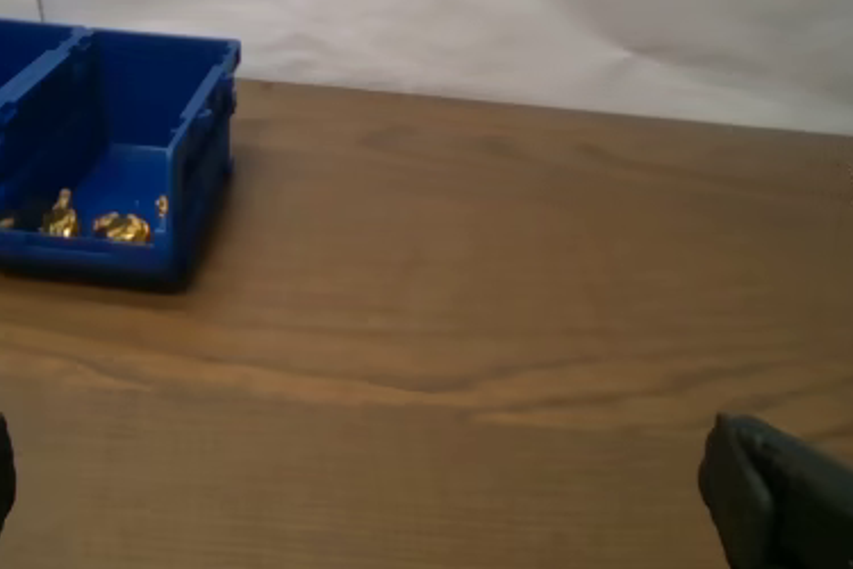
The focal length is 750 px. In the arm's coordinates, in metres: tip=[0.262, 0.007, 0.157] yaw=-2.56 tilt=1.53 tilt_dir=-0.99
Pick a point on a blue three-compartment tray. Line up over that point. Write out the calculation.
Blue three-compartment tray: pixel (83, 110)
Spot straight below the gripper: below the picture
Offset right in the picture ≈ -0.167 m
Offset up in the picture ≈ 0.331 m
Picture right, in the arm's axes = (cos(yaw), sin(yaw)) = (cos(-2.56), sin(-2.56)) = (-0.836, -0.549)
Picture up, in the arm's axes = (-sin(yaw), cos(yaw)) = (0.549, -0.836)
Move = offset right × picture right + offset up × picture up = -0.167 × (-0.836, -0.549) + 0.331 × (0.549, -0.836) = (0.321, -0.185) m
New position = tip + move = (0.262, 0.007) + (0.321, -0.185) = (0.583, -0.178) m
Distance to move = √(0.321² + (-0.185)²) = 0.370 m
Lined up before the move (within 0.02 m)? 0.370 ≥ 0.02, so no
